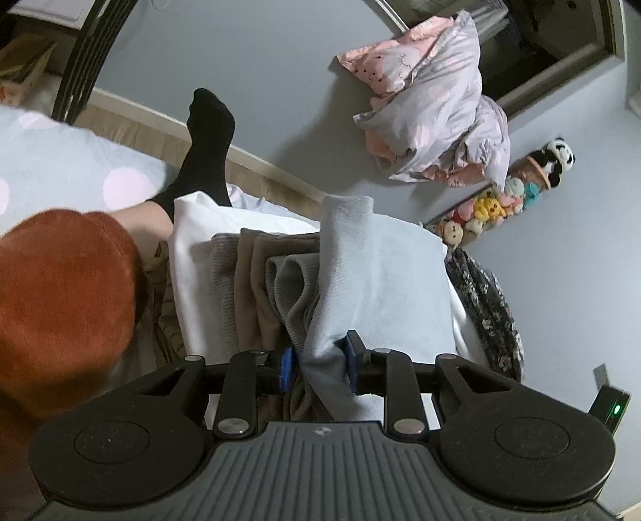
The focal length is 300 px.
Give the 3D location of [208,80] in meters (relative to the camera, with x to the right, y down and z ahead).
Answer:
(-0.410, -0.679, 0.872)

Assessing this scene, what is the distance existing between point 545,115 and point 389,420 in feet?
6.47

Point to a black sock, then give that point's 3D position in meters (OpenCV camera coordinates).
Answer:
(204, 152), at (-0.139, -0.137, 0.320)

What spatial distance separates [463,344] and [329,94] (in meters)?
1.04

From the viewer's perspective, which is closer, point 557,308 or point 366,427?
point 366,427

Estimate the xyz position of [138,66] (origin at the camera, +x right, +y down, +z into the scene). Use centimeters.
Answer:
(-63.8, -70.3, 71.9)

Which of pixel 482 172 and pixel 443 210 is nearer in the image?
pixel 482 172

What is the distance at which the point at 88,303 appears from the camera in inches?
5.71

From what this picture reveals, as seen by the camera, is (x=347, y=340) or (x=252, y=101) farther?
(x=252, y=101)

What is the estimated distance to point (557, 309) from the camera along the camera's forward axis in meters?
1.38

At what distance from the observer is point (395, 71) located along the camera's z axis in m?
0.85

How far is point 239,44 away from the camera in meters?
0.77

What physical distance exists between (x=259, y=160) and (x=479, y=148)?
1.03 meters

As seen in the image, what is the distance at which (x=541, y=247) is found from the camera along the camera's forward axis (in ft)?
4.95

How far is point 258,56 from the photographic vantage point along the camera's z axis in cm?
83.3

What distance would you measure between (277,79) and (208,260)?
103.3 cm

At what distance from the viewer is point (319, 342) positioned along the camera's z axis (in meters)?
0.12

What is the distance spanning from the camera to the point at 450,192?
1736mm
